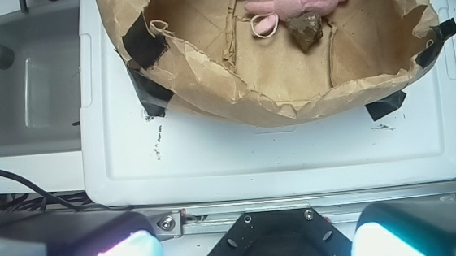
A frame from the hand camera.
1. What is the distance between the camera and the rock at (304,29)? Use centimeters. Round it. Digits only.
26
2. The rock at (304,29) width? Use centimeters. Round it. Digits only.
3
